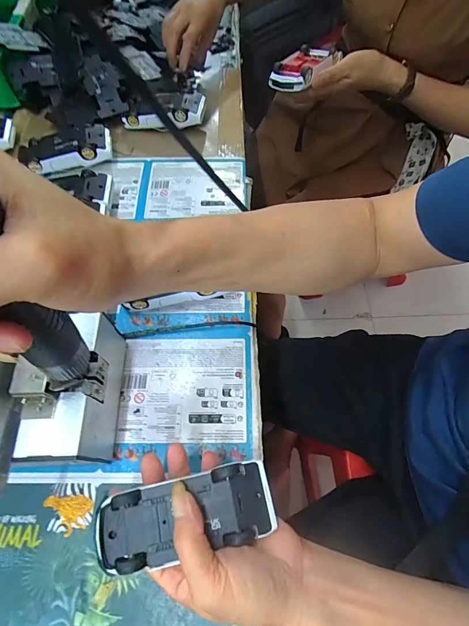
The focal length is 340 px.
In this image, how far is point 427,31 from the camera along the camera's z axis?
45.0 cm

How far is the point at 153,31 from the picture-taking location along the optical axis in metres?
0.598

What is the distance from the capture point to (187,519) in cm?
23.2

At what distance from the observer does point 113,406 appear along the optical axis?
34.3cm

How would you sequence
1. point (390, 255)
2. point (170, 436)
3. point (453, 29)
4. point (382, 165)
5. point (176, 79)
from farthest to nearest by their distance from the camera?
point (382, 165) > point (176, 79) > point (453, 29) > point (170, 436) > point (390, 255)

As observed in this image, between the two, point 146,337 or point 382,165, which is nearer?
point 146,337

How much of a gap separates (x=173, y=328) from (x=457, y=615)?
1.105ft

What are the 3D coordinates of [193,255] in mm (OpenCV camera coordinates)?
(-25, -35, 204)

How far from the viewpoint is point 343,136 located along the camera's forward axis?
66.9cm

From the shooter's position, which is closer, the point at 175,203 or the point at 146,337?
the point at 146,337

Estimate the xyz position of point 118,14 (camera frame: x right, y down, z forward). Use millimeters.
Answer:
(-206, -531, 606)

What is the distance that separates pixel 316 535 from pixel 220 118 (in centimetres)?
66.8

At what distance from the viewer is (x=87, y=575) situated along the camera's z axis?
0.284 metres

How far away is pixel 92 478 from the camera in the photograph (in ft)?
1.048

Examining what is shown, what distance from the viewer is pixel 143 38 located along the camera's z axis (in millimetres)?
601

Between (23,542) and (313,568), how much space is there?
0.247 metres

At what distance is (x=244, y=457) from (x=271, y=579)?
10.7 cm

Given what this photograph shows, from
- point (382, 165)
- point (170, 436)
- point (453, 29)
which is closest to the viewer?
point (170, 436)

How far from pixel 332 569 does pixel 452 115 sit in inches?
24.14

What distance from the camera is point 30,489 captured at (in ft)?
1.034

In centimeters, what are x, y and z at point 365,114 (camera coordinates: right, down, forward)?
(24.4, -37.0, 63.4)

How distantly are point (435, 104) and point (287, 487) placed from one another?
756mm

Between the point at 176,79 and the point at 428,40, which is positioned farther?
the point at 176,79
